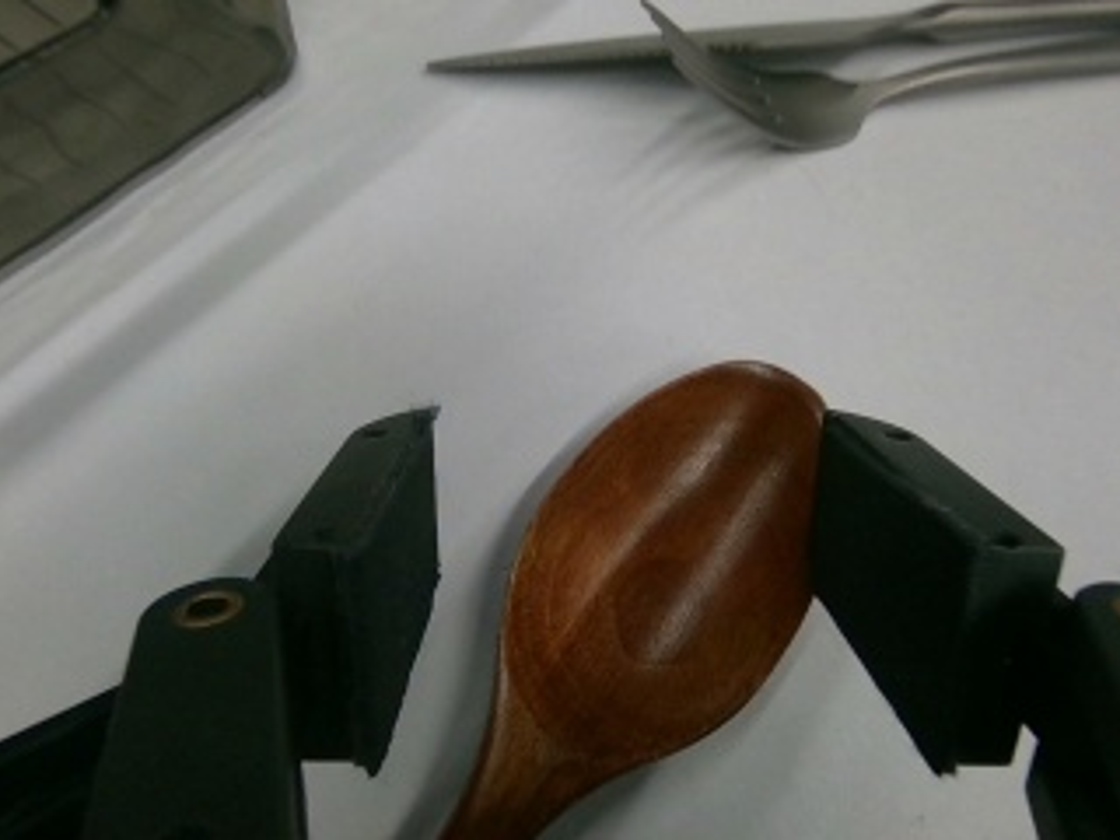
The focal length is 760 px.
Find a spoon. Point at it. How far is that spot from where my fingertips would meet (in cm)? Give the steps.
Where the fingertips would meet: pixel (629, 463), depth: about 11.2 cm
Spoon: pixel (659, 579), depth: about 9.0 cm
Ahead = object depth - fingertip depth = 9.0 - 11.2 = -2.2 cm
Right of the fingertips: about 0.2 cm
Down from the fingertips: about 1.2 cm
Straight-line distance = sqrt(ahead^2 + right^2 + down^2) = sqrt((-2.2)^2 + 0.2^2 + 1.2^2) = 2.5 cm
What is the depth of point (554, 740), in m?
0.083
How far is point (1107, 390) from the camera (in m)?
0.148
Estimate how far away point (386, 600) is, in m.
0.075
